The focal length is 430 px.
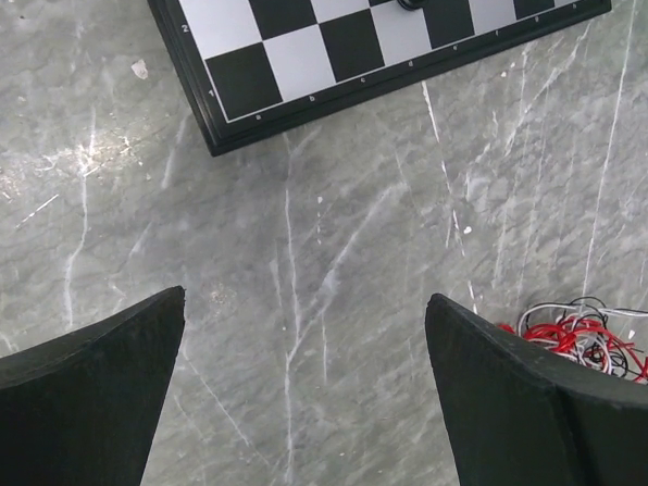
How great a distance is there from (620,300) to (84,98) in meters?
0.486

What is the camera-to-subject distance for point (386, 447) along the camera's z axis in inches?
14.09

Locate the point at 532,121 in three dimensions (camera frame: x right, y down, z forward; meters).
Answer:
(0.167, -0.098, 0.342)

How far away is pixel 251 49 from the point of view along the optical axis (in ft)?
0.798

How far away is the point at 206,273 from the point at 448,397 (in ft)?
0.647

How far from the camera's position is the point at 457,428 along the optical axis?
0.368ft

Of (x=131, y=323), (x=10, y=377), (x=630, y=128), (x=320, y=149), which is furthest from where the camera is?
(x=630, y=128)

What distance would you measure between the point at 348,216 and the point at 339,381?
0.129 m

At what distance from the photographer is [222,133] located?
248mm

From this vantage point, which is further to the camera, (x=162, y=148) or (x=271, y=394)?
(x=271, y=394)

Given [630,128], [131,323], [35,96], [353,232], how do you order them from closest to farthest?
[131,323] → [35,96] → [353,232] → [630,128]

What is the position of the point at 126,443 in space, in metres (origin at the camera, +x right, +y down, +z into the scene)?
(-0.050, 0.050, 0.105)

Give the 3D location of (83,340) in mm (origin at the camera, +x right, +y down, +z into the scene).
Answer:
(-54, 22, 94)

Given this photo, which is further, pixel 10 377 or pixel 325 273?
pixel 325 273

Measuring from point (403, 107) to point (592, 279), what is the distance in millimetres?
256

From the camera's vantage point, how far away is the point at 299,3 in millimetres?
247

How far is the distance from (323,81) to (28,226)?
192mm

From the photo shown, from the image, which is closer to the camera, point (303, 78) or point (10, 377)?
point (10, 377)

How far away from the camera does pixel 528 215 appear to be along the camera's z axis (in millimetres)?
360

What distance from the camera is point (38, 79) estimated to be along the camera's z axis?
22.9 cm

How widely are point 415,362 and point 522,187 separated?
169 mm

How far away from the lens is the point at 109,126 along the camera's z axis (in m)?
0.245

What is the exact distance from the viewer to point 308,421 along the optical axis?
32.7 cm
